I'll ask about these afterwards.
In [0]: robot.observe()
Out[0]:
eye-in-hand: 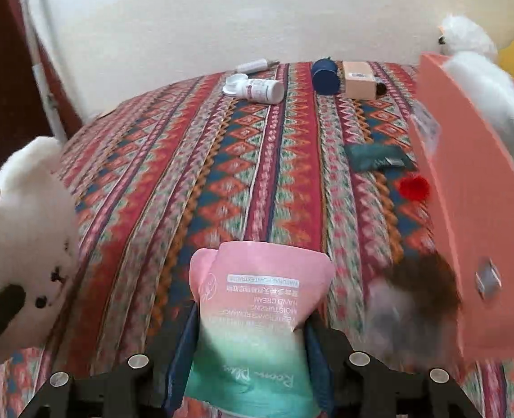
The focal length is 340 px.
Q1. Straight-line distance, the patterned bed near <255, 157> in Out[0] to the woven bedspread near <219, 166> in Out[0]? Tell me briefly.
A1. roughly 43 millimeters

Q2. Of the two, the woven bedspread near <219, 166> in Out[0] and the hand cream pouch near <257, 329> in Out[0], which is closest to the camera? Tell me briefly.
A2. Pretty sure it's the hand cream pouch.

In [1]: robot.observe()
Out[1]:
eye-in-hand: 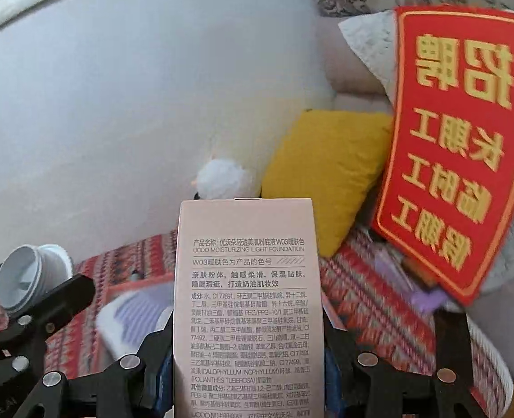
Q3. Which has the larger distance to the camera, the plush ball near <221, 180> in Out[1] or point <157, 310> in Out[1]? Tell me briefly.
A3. That's the plush ball near <221, 180> in Out[1].

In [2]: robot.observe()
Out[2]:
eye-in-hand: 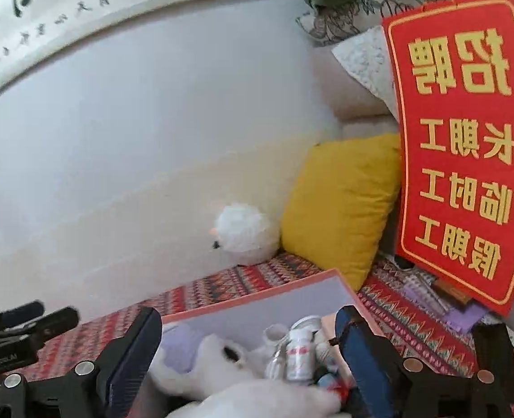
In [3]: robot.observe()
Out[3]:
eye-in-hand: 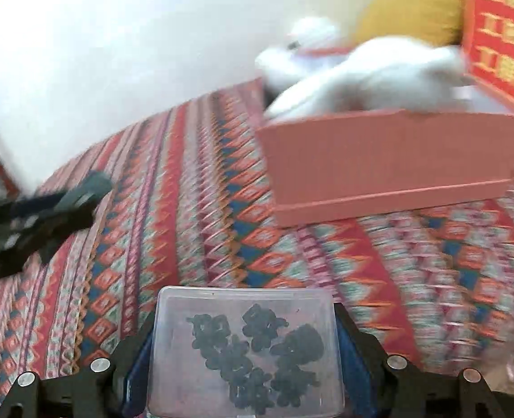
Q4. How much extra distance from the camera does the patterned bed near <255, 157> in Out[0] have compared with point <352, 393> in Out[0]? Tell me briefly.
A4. The patterned bed near <255, 157> in Out[0] is 301 millimeters farther back.

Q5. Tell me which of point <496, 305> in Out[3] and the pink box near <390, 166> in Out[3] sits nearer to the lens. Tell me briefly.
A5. Point <496, 305> in Out[3] sits closer.

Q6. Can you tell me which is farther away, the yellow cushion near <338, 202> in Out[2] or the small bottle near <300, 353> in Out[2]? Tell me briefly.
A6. It's the yellow cushion.

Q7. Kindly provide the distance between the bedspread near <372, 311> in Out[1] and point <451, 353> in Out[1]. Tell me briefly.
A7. About 168 millimeters, straight-line.

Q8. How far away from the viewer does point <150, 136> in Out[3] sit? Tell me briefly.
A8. Its depth is about 670 millimeters.

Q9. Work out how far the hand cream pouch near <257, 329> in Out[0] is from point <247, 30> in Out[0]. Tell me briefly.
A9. About 747 millimeters.

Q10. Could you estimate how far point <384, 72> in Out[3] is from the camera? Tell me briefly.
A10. 277 millimeters from the camera.

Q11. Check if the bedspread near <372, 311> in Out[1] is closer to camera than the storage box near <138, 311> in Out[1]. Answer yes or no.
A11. No

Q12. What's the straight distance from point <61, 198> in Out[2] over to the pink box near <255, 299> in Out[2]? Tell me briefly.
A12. About 599 millimeters.

